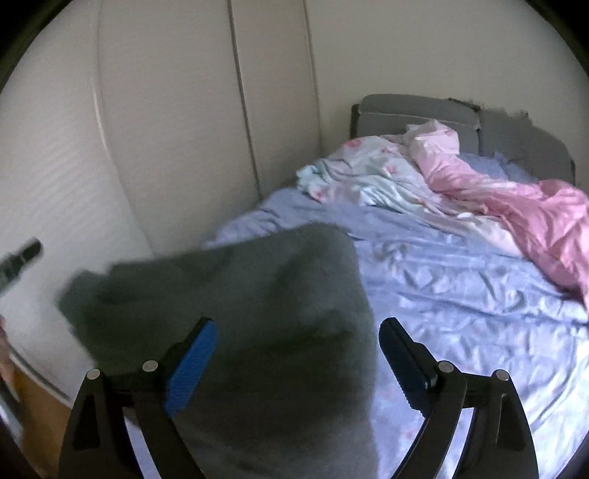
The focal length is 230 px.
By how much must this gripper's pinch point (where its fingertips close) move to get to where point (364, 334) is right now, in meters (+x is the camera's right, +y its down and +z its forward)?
(0.044, 0.018, 0.013)

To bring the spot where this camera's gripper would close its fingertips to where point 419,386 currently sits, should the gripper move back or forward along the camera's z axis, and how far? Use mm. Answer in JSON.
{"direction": "back", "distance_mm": 67}

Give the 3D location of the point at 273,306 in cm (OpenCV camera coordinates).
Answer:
(-1.7, 3.8, 16.1)

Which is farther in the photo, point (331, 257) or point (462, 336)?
point (462, 336)

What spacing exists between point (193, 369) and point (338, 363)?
0.08 m

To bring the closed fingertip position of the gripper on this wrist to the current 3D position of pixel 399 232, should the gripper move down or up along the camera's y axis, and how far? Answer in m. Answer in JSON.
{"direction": "up", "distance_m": 0.086}

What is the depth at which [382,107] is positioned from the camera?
4.257 ft

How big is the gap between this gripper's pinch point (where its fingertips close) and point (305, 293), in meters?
0.03

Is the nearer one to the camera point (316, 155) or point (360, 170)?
point (360, 170)

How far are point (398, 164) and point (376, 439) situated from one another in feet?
2.60

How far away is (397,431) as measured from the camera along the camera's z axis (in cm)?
19.6

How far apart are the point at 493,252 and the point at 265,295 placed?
0.50 meters

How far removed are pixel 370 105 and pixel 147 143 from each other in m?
1.46

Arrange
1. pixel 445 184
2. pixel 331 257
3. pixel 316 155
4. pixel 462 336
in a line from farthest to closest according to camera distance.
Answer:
pixel 316 155 → pixel 445 184 → pixel 462 336 → pixel 331 257

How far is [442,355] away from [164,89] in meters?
1.28

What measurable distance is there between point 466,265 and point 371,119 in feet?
4.61

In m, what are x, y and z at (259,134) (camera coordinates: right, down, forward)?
(-0.243, -0.763, 1.303)

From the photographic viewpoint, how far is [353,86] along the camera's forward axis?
1.45m

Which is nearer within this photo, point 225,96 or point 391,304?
point 391,304

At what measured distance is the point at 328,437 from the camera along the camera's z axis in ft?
0.29

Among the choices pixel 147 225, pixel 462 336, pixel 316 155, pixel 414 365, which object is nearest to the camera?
pixel 414 365

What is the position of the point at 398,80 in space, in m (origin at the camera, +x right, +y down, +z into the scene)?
(0.772, -1.321, 1.228)

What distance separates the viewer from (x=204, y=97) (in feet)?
2.90

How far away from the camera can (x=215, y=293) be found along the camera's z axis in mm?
173

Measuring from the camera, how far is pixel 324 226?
0.20 metres

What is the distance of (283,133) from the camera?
4.842ft

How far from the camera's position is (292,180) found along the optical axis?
171.6 centimetres
